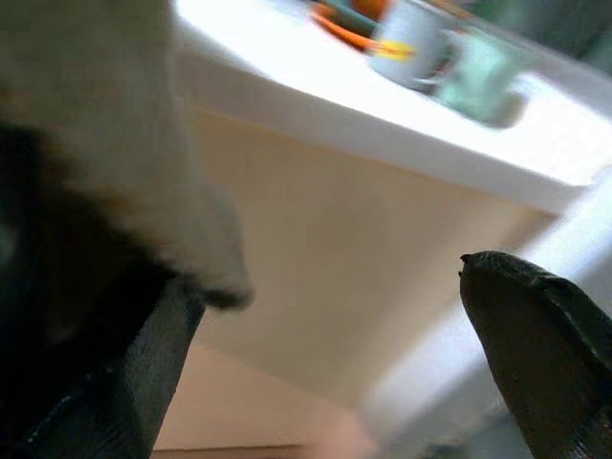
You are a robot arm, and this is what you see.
I'm wondering how far the spot at pixel 332,438 is from the spot at pixel 506,348.
A: 67.9 inches
B: 139.1 inches
C: 33.1 inches
D: 285.1 inches
C
Which is closer to the camera if you compare the spot at pixel 568,322 and the spot at pixel 389,19?
A: the spot at pixel 568,322
B: the spot at pixel 389,19
A
Tell me how far it is between the spot at pixel 499,339 and the spot at pixel 568,322.
A: 0.9 inches
B: 0.4 inches
C: 2.0 inches
A
From this vantage point, how far off is the spot at pixel 504,167?
A: 7.1 inches
B: 12.6 inches
C: 4.0 inches
B
In terms of distance from the camera, does the spot at pixel 332,438 exceed the spot at pixel 506,348?
A: No
B: Yes
B
